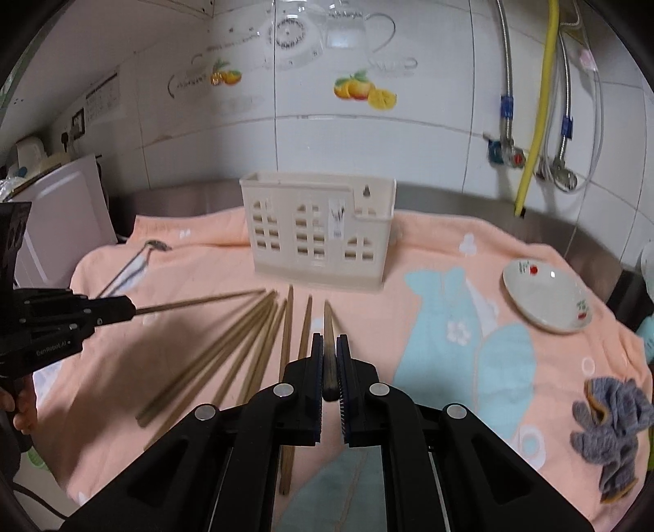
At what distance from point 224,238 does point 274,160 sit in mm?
163

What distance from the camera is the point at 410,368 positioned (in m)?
0.235

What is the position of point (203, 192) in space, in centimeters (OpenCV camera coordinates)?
(-23.3, -16.2, 41.7)

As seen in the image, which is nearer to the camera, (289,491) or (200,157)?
(289,491)

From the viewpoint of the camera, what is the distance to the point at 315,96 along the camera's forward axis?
325 millimetres

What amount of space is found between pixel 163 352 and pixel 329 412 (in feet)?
0.646

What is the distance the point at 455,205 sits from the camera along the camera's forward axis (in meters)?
0.373

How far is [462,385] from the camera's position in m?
0.211

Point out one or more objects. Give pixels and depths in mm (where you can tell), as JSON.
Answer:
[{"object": "towel", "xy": [429, 245], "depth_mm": 406}, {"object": "dish", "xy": [546, 295]}]

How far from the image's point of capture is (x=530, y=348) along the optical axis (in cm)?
23.4

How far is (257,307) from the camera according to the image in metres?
0.303

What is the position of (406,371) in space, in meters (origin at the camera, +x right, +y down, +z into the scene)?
(0.081, 0.094, 0.232)

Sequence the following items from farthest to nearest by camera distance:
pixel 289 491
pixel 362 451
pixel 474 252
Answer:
pixel 474 252, pixel 362 451, pixel 289 491

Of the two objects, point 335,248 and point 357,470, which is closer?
point 357,470

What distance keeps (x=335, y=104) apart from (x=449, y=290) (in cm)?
33.7

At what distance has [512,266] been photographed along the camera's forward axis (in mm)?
341

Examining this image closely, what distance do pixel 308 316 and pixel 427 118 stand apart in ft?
1.149

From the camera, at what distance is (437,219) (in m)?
0.382
